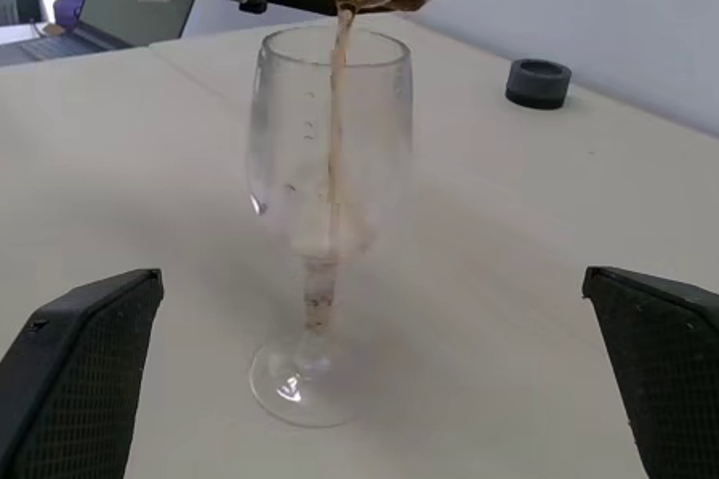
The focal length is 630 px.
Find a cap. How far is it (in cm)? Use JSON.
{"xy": [537, 84], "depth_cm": 65.5}
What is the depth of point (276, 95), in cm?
22.8
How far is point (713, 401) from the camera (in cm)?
7.2
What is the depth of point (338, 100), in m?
0.223
